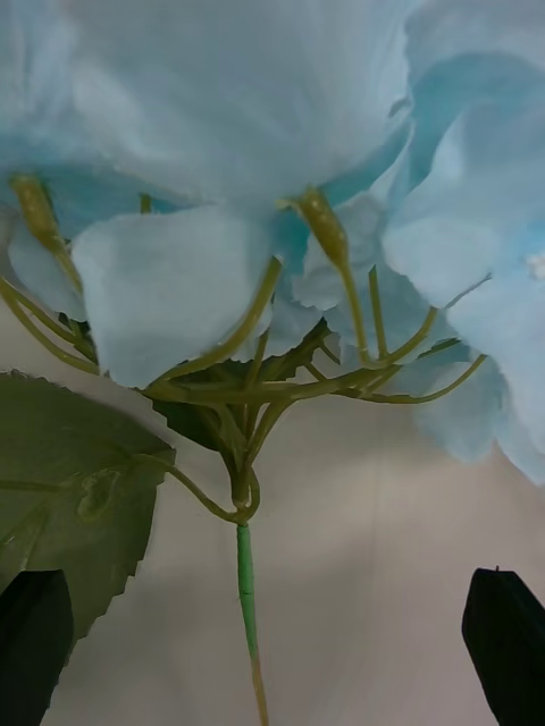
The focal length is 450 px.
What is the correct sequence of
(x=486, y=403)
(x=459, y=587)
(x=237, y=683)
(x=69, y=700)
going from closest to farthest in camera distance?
(x=486, y=403)
(x=69, y=700)
(x=237, y=683)
(x=459, y=587)

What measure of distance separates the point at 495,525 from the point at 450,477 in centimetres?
4.9

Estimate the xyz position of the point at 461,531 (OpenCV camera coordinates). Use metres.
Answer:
(0.088, 0.077, 0.203)

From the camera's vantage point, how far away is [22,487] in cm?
11.2

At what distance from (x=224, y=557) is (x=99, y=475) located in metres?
0.054

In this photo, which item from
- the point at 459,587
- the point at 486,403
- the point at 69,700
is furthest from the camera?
the point at 459,587

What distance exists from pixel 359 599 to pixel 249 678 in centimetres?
5.2

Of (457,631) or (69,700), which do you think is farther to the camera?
(457,631)

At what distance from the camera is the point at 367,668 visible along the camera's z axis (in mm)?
192

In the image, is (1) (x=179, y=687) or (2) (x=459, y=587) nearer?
(1) (x=179, y=687)

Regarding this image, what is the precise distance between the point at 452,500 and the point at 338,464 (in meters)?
0.069

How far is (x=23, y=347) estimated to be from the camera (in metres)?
0.110

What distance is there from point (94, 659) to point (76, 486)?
0.060 meters

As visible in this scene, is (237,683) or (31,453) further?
(237,683)

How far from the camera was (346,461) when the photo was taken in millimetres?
164

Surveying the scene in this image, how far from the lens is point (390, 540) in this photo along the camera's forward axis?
182 millimetres

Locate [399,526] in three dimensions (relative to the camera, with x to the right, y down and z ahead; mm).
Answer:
(53, 68, 183)

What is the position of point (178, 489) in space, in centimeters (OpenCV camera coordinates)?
(-2.8, 3.9, 13.6)

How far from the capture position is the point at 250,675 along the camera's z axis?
0.535ft

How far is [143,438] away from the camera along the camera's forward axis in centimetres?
12.7

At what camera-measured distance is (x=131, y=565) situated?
0.133 metres

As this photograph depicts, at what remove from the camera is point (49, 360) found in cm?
11.3
